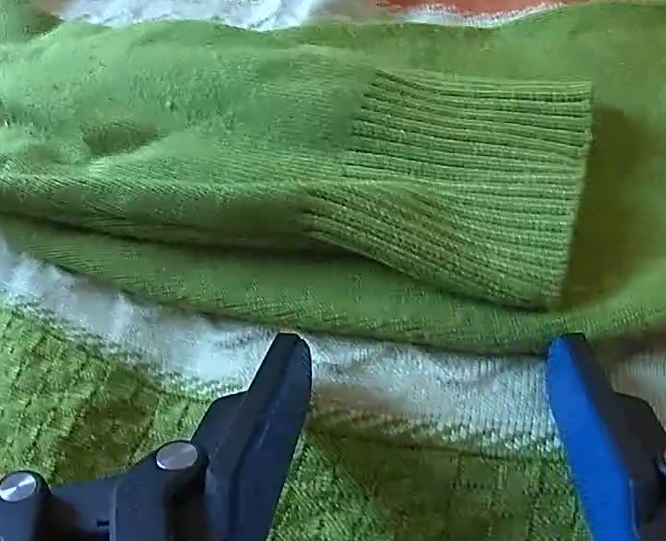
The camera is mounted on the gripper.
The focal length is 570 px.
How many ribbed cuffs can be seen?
There is one ribbed cuff in view.
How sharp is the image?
Fairly clear but slightly soft
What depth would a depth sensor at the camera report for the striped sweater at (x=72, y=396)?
5.1in.
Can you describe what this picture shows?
A gripper's two fingers are open over a green and white knitted garment with a ribbed-cuffed sleeve lying across it.
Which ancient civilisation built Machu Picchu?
The Inca built Machu Picchu in the 15th century.
